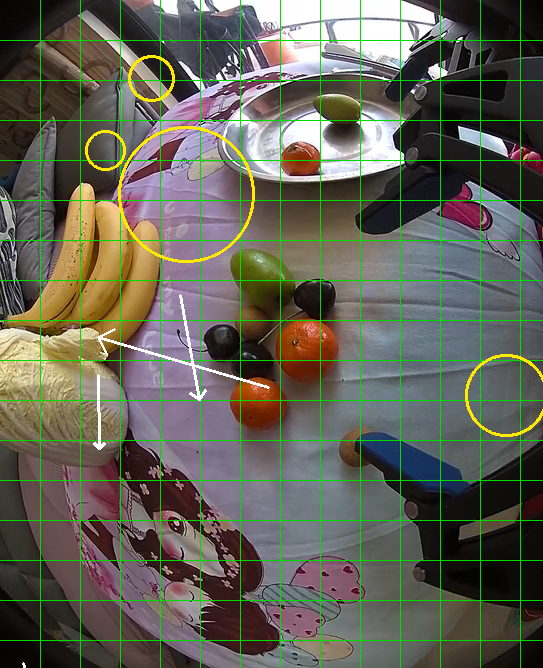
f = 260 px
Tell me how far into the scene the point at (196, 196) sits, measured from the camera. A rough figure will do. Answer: 0.24 meters.
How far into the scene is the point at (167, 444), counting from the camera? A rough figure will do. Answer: 0.20 meters.
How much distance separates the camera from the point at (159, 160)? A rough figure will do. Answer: 0.30 meters.
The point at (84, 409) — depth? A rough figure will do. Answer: 0.15 meters.
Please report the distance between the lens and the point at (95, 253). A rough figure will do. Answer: 0.20 meters.
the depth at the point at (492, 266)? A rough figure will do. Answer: 0.14 meters.
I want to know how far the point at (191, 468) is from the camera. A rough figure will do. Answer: 0.19 meters.
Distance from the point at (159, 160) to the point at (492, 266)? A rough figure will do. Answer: 0.45 meters.
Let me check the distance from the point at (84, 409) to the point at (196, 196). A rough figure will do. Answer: 0.24 meters.
